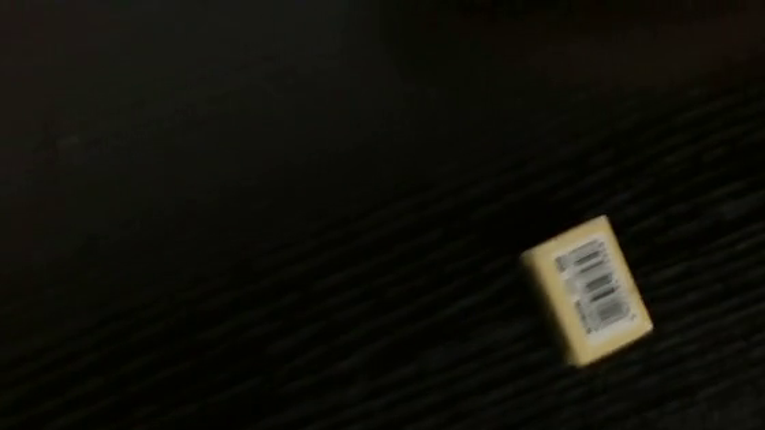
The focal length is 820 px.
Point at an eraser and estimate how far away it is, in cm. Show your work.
Location: (588, 290)
Edges: (563, 233), (613, 351)
Span in the image = √((613 − 563)² + (351 − 233)²) = 128 px
Physical span ≈ 3.2 cm
Depth = focal length × physical span ÷ span in the image = 820 × 3.2 ÷ 128 = 20.5 cm
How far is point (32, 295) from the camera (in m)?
0.189
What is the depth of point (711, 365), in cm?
21.4
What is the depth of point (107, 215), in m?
0.192
